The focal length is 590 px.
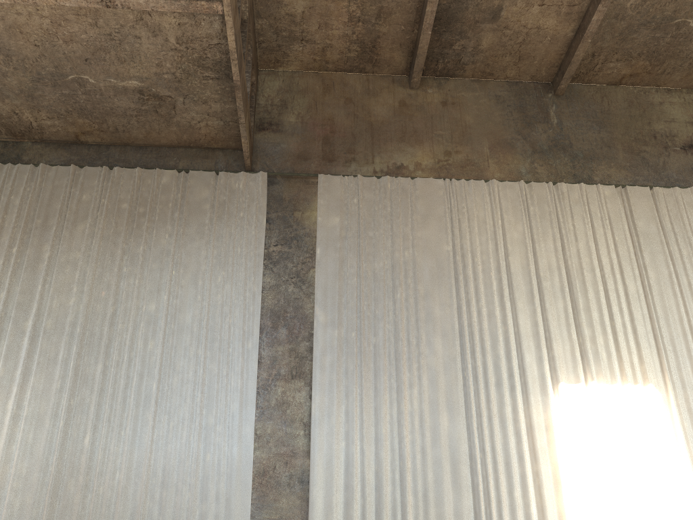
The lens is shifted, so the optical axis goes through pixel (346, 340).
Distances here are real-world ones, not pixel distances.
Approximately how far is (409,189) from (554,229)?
2.88 m

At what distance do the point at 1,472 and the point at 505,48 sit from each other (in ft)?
40.0

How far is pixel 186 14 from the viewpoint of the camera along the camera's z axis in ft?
29.9

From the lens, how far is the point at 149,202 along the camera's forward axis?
36.2 ft

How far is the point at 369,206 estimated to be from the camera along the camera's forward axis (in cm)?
1134

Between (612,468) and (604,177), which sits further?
(604,177)

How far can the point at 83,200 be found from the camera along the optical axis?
36.0 feet

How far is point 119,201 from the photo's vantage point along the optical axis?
1100 cm

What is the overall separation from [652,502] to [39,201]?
11.7 metres

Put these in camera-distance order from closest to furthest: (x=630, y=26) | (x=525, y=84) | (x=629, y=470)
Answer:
(x=629, y=470) → (x=630, y=26) → (x=525, y=84)

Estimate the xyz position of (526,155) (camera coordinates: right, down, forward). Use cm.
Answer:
(373, -383, 1230)

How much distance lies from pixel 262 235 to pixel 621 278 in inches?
264

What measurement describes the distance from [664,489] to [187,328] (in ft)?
27.0

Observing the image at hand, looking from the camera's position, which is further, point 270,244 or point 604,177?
point 604,177

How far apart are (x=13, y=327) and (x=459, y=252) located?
25.7 ft

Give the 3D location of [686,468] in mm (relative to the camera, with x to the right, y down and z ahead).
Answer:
(5531, 2087, 9673)

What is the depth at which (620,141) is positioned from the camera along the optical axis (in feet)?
41.4

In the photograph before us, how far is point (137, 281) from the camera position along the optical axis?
10345 mm

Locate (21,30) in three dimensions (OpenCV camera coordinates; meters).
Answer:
(-5.11, -4.87, 9.35)

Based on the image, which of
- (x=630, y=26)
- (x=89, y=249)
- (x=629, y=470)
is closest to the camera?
(x=629, y=470)

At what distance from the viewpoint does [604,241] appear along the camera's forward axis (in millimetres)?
11377

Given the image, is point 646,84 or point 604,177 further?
point 646,84

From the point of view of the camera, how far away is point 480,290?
10.7 metres
